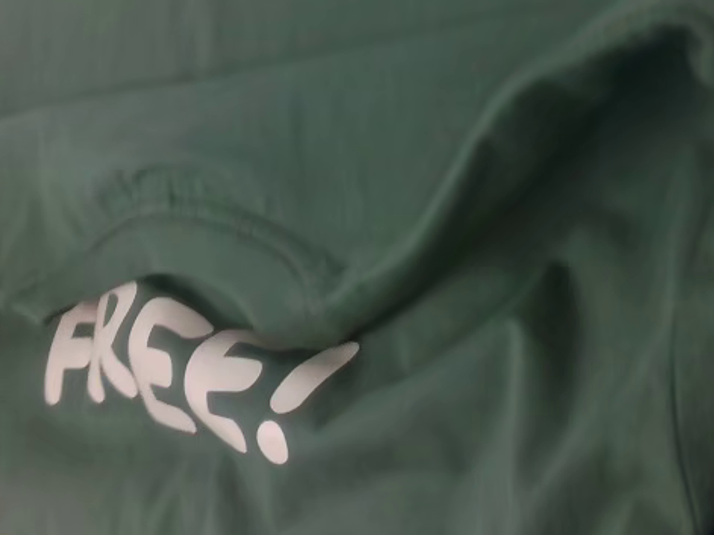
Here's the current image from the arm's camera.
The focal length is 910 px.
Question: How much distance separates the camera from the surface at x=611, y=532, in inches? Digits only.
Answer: 9.1

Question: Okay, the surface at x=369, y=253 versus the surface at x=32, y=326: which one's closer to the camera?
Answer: surface at x=369, y=253

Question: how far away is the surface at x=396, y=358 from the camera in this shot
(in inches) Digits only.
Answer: 11.3

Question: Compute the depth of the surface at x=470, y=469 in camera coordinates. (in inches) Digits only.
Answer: 10.3

